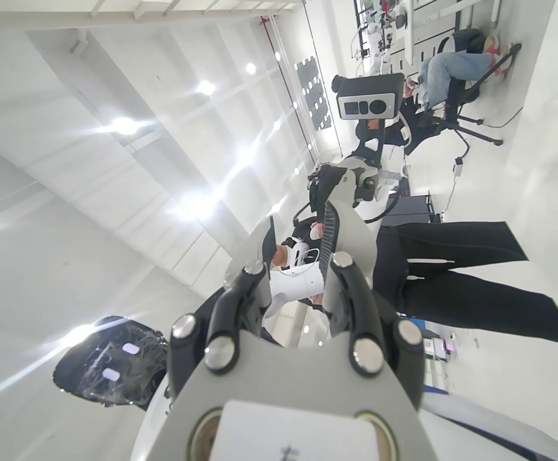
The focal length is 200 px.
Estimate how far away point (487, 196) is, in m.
1.915
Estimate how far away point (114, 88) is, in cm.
293.7
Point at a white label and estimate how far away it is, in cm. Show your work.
Location: (253, 431)
Endpoints: (218, 430), (374, 430)
Apparent size = 374 - 218 = 156 px
Physical size: about 3.6 cm
Distance from the camera = focal length * physical size / apparent size = 200 * 3.6 / 156 = 4.6 cm
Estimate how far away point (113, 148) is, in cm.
288.4
